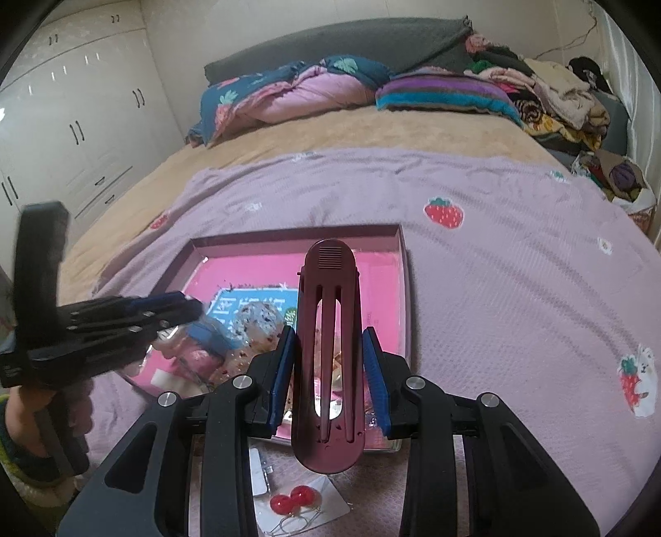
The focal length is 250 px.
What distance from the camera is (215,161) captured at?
84.5 centimetres

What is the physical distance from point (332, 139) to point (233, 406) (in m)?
0.737

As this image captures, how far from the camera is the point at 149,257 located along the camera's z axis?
386 mm

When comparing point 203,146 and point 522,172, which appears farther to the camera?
point 203,146

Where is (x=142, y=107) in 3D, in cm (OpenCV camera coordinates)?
(-187.5, -165.9, 162.7)

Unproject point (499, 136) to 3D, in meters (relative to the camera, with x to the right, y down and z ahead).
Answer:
(0.511, -0.403, 0.550)

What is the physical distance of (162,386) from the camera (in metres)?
0.214

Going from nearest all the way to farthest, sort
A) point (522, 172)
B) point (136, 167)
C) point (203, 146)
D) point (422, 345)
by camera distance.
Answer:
1. point (422, 345)
2. point (522, 172)
3. point (203, 146)
4. point (136, 167)

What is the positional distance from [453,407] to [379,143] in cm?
64.7

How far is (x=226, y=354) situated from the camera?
203mm

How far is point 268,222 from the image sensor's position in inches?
15.13

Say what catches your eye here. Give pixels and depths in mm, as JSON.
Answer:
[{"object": "long maroon hair clip", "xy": [329, 331], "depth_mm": 113}]

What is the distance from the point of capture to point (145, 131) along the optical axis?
5.761ft

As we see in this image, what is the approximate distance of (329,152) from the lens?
1.778 ft

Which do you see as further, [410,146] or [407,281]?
[410,146]

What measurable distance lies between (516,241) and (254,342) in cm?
32.0

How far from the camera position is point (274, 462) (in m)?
0.153

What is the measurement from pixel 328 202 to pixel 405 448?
1.136 feet
